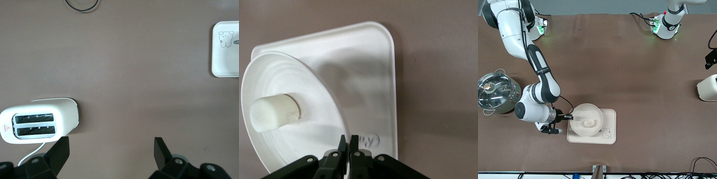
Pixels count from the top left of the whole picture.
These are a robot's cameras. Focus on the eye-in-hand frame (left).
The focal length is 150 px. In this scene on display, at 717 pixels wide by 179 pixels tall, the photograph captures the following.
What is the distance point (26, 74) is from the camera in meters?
0.617

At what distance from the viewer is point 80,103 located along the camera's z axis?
61.8 cm

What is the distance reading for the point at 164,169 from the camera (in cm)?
9.5

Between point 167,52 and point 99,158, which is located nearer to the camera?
point 167,52

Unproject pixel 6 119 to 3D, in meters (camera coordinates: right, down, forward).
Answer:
(-0.370, 0.094, 0.465)

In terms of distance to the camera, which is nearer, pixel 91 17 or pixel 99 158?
pixel 91 17

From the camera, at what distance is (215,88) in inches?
23.55

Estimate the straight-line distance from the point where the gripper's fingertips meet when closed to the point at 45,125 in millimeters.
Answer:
399

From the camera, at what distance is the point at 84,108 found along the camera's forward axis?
0.620 m

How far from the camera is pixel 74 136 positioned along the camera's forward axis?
24.76 inches

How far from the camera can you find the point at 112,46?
23.58 inches

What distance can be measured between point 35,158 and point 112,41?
551 millimetres

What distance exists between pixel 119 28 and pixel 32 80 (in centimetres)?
43.1

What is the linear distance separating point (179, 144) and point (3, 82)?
0.806m

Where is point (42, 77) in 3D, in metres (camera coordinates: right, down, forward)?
(-0.335, -0.059, 0.616)

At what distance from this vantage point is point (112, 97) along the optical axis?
61.3 centimetres

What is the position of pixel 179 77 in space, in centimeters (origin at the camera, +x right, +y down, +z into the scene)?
(24.6, -5.6, 60.0)

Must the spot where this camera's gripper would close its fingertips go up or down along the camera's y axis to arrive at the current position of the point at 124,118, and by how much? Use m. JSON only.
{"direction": "down", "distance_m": 0.056}

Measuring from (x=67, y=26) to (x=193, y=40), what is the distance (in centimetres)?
52.3

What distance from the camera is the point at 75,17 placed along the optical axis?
23.42 inches

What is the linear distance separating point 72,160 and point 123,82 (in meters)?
0.411

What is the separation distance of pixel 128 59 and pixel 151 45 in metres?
0.108

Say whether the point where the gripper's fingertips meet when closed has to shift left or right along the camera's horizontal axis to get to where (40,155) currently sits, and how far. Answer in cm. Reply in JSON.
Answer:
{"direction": "left", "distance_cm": 5.8}

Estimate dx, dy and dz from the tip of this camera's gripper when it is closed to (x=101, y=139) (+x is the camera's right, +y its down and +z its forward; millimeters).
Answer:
(-73, 150, 463)

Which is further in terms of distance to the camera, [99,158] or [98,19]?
[99,158]
